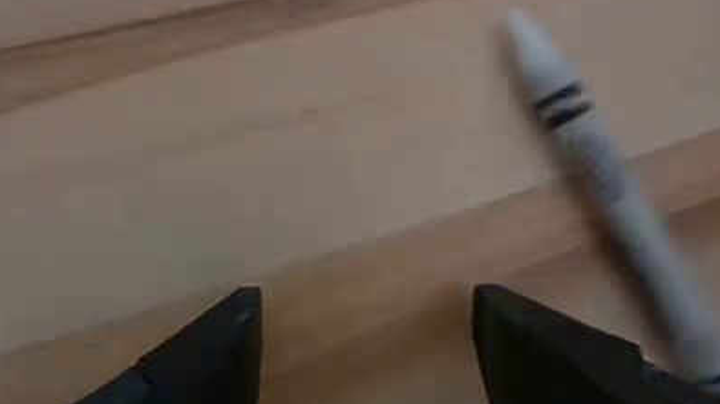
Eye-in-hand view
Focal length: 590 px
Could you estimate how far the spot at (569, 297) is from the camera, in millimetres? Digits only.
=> 123
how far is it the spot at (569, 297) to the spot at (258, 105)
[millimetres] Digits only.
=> 74
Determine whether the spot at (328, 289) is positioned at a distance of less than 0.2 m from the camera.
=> yes
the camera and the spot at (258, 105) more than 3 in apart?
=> yes
